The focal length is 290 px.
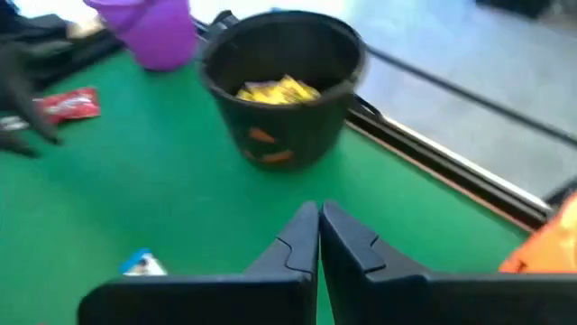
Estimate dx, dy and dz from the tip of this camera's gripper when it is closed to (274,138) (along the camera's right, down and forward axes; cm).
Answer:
(-3.0, -4.4, 19.5)

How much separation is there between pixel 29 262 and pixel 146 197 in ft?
0.444

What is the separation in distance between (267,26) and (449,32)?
7.065 feet

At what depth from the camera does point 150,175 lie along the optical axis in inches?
15.15

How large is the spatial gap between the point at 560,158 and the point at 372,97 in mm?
943

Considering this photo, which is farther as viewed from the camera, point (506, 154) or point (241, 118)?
point (506, 154)

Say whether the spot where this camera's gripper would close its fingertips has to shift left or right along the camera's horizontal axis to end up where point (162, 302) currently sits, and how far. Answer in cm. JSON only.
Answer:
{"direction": "left", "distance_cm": 2.6}

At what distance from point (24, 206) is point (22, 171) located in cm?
6.3

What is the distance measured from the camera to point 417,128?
60.04 inches

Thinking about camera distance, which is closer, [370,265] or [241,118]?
[370,265]

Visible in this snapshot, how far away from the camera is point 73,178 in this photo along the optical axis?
1.268 feet

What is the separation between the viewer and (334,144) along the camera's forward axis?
371 millimetres

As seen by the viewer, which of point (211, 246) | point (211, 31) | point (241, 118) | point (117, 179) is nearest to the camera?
point (241, 118)

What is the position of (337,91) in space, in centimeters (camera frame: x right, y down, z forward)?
(4.1, -6.6, 27.0)

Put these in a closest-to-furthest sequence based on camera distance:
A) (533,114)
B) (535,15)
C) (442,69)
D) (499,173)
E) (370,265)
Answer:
(370,265), (499,173), (533,114), (442,69), (535,15)

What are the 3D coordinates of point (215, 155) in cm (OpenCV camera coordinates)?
(-10.6, -1.0, 40.0)

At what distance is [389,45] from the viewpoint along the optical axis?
1.966m

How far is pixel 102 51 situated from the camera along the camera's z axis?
0.537 m

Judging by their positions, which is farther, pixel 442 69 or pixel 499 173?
pixel 442 69

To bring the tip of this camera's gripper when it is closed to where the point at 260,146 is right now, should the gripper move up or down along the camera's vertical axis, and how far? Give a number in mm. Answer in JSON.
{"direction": "up", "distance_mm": 36}

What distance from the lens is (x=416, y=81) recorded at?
1745 millimetres

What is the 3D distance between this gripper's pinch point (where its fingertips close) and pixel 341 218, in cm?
2.2

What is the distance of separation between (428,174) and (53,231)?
1.515 ft

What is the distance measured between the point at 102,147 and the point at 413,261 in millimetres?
464

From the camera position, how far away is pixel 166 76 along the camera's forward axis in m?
0.505

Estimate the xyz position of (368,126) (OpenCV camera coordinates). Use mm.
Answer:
(105, -50, 411)

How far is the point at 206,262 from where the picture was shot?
31.6cm
